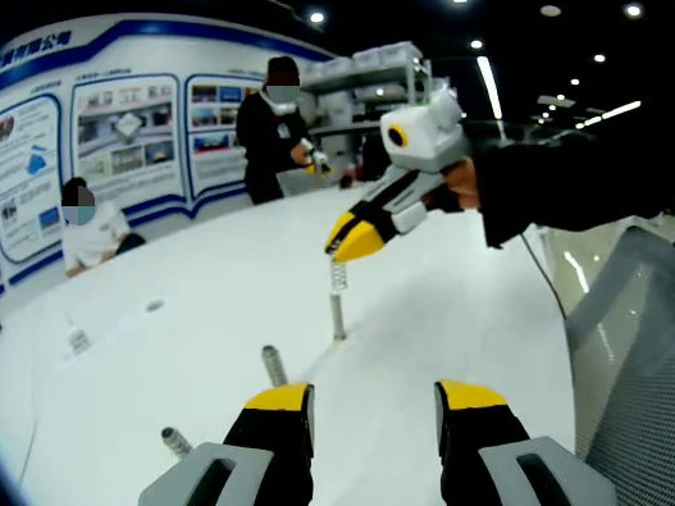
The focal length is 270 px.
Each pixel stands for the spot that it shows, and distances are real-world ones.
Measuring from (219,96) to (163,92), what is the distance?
566 mm

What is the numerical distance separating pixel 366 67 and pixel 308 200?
1807 mm

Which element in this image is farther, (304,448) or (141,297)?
(141,297)

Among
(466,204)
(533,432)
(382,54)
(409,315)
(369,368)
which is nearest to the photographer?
(533,432)

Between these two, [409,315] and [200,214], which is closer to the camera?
[409,315]

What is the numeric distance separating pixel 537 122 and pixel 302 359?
18.720 ft

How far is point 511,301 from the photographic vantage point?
12.76 inches

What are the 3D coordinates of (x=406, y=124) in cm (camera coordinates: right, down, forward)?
(6.3, -12.2, 23.0)

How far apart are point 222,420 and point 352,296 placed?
253mm

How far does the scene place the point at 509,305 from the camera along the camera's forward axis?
31.6 cm

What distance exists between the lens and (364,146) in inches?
92.55

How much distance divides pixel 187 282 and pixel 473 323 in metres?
0.510

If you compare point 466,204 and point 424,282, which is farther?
point 424,282

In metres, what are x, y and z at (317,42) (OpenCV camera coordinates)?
(-0.356, -2.730, 2.766)

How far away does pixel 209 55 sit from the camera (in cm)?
176.0

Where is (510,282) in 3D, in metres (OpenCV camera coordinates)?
(0.279, 0.048, 0.375)

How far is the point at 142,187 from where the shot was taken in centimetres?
164.2

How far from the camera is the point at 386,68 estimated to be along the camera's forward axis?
2057mm

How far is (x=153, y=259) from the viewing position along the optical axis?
0.653 meters

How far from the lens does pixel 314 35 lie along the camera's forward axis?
2.698m

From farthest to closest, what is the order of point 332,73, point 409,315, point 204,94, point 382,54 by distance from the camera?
point 332,73 > point 382,54 > point 204,94 > point 409,315

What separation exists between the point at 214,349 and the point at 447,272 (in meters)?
0.380

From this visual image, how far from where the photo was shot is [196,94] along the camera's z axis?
1.802 m
